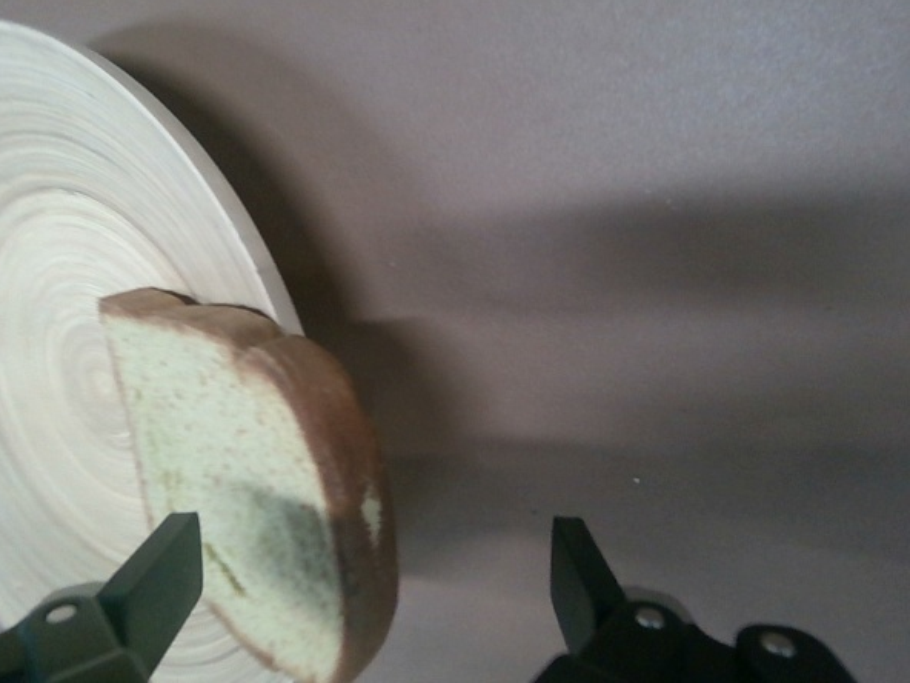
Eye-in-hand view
The alignment correction needed for the bread at (255, 437) in the tool frame is 3.5 centimeters to the left and 2.6 centimeters up.
From the end effector fingertips to the plate at (71, 191) it is 18.5 centimeters.
